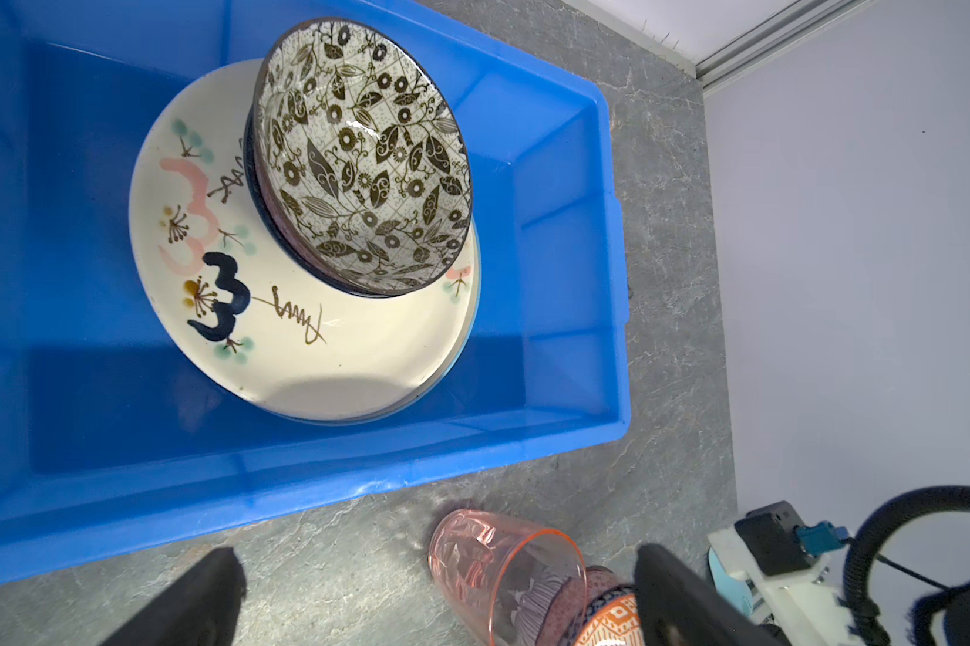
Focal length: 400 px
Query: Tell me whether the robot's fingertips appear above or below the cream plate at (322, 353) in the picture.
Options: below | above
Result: below
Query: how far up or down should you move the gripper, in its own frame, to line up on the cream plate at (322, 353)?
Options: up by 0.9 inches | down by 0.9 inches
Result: down by 0.9 inches
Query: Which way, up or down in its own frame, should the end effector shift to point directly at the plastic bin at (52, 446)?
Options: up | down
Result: down
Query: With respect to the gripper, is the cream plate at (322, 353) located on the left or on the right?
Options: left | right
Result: left
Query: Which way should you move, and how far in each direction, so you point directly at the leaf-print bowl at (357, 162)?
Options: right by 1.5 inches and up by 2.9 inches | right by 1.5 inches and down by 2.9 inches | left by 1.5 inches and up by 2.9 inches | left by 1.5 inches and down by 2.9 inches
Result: left by 1.5 inches and up by 2.9 inches
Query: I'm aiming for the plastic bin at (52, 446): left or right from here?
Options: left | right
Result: left
